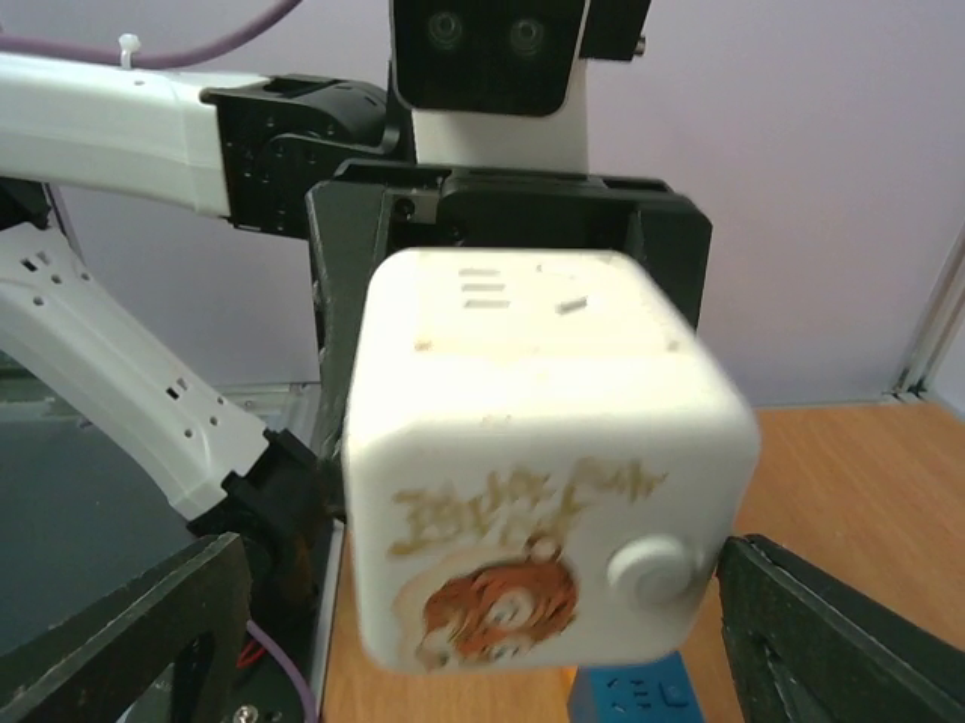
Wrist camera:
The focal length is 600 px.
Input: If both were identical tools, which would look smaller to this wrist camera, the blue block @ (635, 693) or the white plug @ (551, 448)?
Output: the blue block
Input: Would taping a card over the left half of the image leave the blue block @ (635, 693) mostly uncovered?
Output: yes
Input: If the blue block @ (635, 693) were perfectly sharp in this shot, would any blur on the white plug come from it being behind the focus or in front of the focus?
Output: in front of the focus
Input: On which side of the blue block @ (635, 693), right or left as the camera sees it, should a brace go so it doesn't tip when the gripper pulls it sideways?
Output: left
